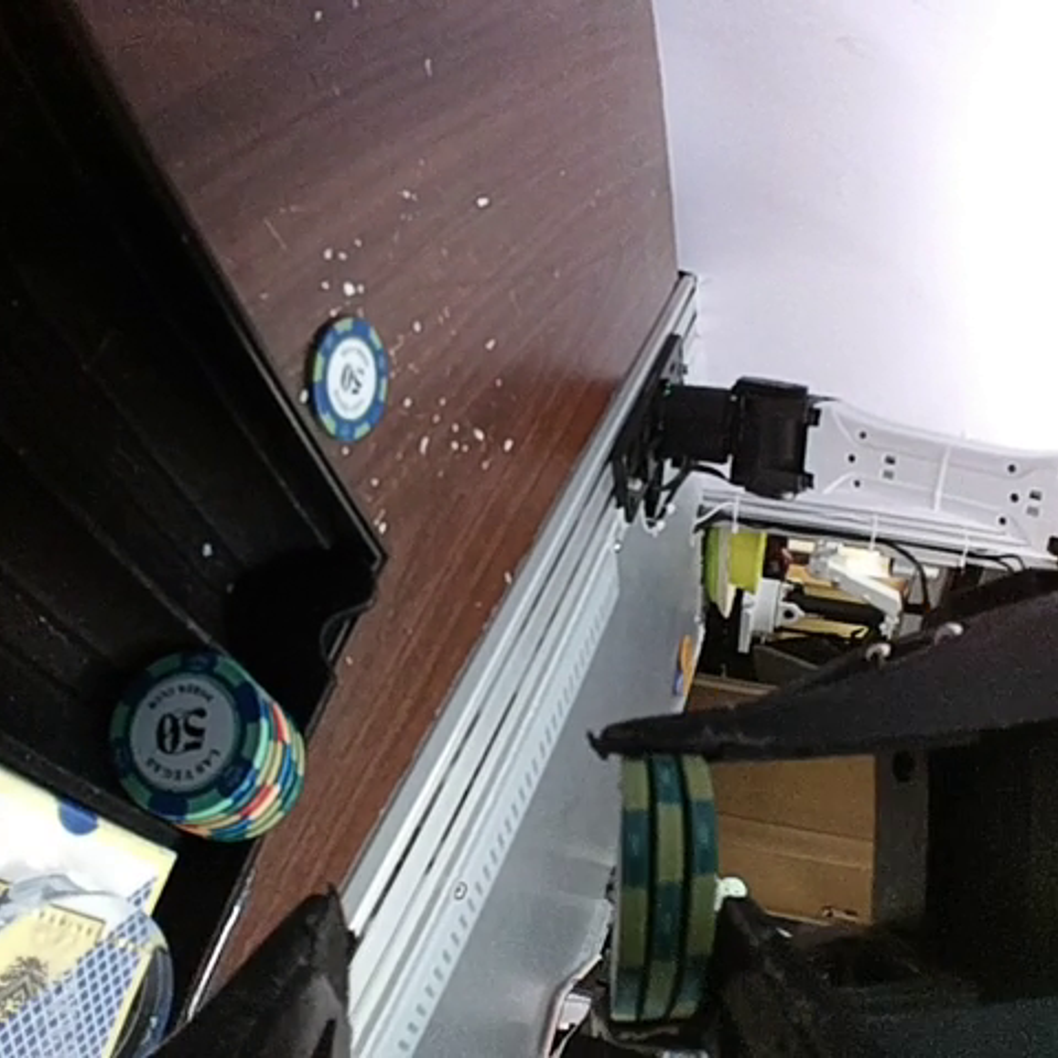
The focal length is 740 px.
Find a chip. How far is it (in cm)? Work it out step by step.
Position in the image: (349, 362)
Edge pixels: (350, 318), (350, 441)
Span in pixels = 441 - 318 = 123 px
True span ≈ 4.0 cm
Depth = focal length * true span / span in pixels = 740 * 4.0 / 123 = 24.1 cm
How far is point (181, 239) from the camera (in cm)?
12.5
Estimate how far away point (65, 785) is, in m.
0.125
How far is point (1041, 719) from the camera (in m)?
0.092
